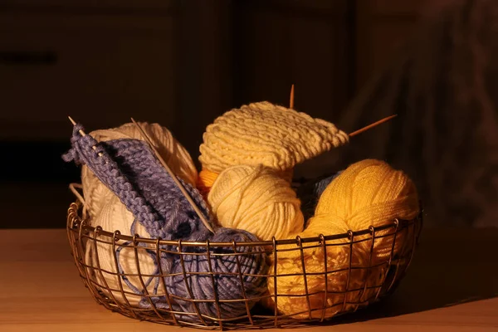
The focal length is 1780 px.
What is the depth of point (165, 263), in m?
1.43
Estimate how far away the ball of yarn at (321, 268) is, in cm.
140.8
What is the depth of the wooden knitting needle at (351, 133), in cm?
159.5
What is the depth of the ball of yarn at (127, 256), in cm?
144.1
